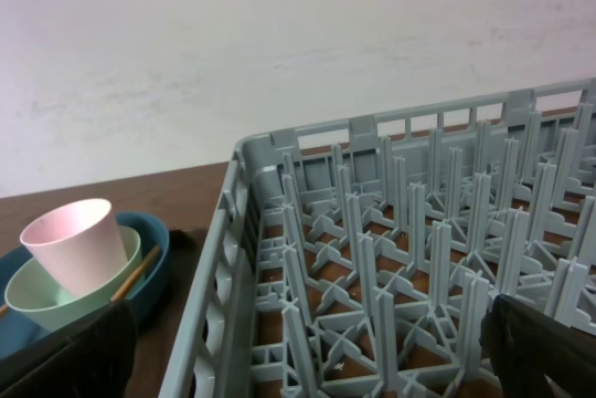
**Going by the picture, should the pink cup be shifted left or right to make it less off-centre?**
right

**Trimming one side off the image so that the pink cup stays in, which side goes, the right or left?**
right

